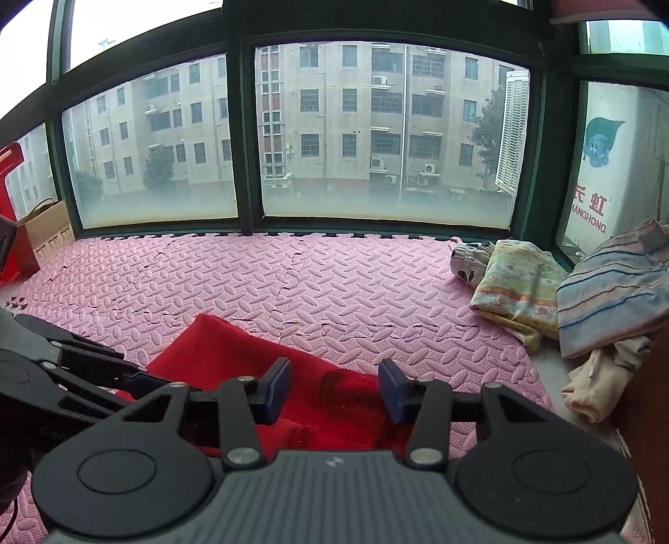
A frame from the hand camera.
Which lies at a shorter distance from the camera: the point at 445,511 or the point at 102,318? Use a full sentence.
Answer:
Comparing the point at 445,511 and the point at 102,318, the smaller distance from the camera belongs to the point at 445,511.
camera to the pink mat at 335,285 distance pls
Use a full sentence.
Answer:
The depth at the pink mat at 335,285 is 446 millimeters.
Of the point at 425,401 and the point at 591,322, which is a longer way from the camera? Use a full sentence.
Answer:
From the camera's viewpoint, the farther of the point at 425,401 and the point at 591,322 is the point at 591,322.
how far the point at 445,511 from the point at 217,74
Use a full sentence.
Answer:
The Euclidean distance from the point at 445,511 to the point at 217,74 measures 694 millimeters.
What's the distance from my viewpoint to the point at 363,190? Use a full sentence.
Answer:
In this image, the depth of the point at 363,190 is roughly 611 millimeters.
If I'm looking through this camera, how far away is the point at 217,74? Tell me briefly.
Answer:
The point at 217,74 is at a depth of 483 millimeters.
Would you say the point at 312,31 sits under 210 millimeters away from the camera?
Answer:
No
